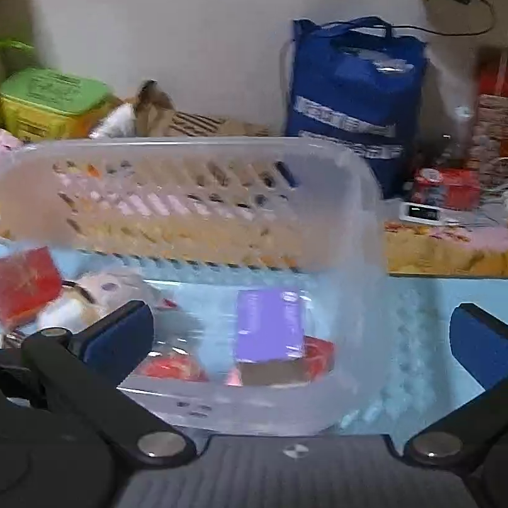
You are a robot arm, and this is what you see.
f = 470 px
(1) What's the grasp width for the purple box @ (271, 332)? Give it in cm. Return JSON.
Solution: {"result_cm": 4}
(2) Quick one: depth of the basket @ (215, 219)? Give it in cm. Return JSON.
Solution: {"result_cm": 34}
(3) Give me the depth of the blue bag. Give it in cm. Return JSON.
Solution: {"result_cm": 80}
